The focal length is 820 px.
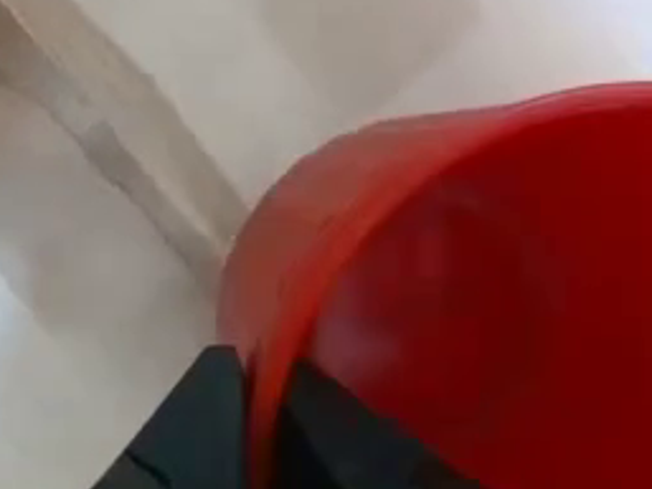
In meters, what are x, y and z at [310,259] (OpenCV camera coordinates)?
(-0.002, 0.002, 0.091)

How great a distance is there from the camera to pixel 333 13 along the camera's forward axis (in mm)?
208

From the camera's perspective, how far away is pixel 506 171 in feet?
0.543

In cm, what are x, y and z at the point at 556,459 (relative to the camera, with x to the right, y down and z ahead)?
(4.3, 4.1, 16.5)

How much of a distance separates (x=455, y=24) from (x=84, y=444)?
0.141 meters

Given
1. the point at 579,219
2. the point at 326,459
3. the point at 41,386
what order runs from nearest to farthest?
the point at 326,459 < the point at 579,219 < the point at 41,386

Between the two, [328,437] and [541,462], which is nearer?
[328,437]

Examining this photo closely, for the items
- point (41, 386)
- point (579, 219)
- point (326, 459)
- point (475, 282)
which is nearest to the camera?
point (326, 459)

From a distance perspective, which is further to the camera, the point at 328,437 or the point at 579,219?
the point at 579,219

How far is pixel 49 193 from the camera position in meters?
0.200

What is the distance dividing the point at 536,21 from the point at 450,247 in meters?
0.071

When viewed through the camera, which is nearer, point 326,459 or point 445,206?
point 326,459

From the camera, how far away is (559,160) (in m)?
0.154

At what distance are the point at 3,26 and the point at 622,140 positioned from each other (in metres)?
0.143

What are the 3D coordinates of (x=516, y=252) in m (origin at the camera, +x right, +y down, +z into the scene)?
(0.038, 0.002, 0.176)

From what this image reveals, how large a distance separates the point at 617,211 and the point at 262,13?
0.099 meters

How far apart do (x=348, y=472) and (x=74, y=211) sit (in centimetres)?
14.4

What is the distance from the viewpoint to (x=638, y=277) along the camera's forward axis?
15.5 centimetres

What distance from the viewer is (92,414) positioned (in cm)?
20.6

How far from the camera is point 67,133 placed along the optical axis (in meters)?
0.200

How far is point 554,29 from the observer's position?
8.52 inches

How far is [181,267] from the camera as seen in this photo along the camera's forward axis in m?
0.207
